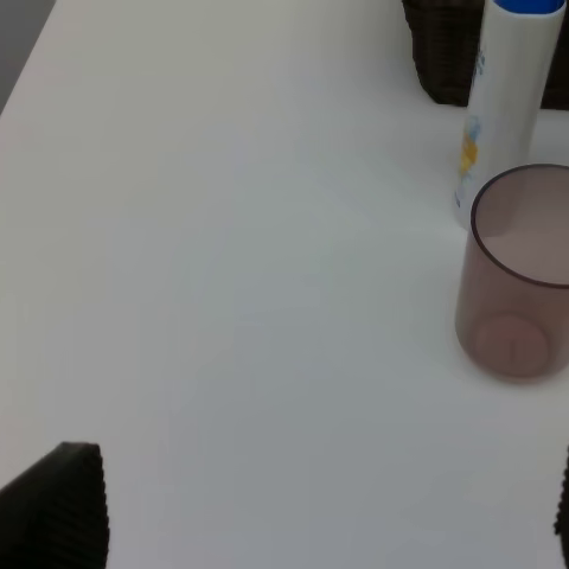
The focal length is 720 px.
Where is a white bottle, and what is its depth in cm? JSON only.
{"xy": [520, 29], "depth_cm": 35.0}
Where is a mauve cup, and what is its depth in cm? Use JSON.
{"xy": [552, 242], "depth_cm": 36.8}
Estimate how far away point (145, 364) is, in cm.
39.9
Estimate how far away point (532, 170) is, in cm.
34.2
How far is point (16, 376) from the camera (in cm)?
39.9
